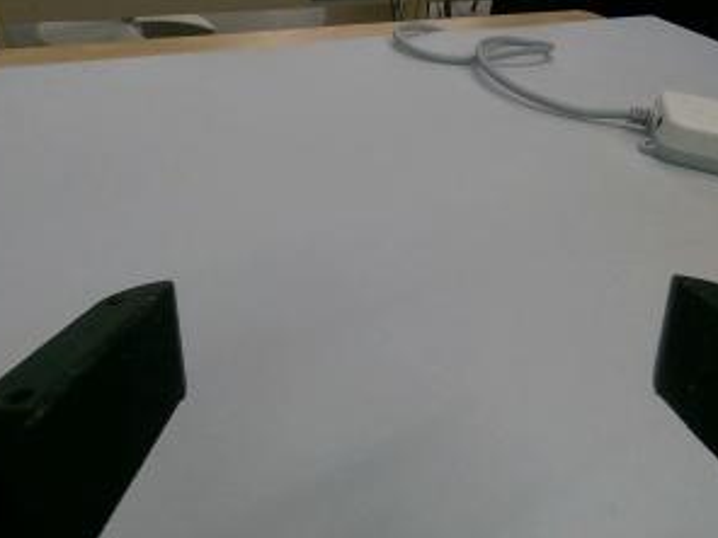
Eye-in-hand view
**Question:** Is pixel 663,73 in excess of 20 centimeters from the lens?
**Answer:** yep

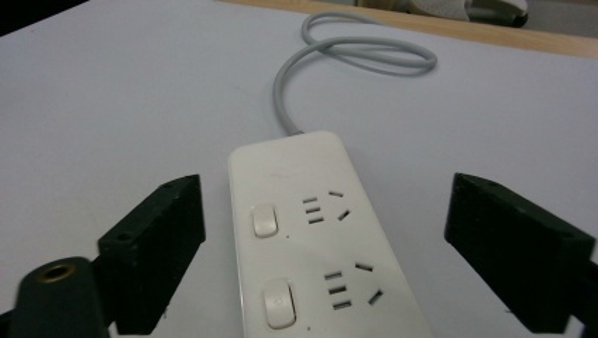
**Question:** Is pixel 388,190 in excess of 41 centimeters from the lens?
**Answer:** nope

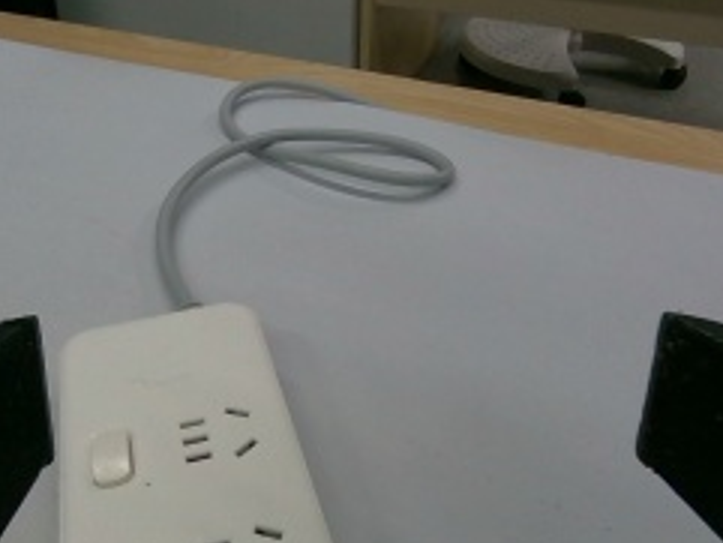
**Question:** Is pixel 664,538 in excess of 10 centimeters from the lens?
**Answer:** yep

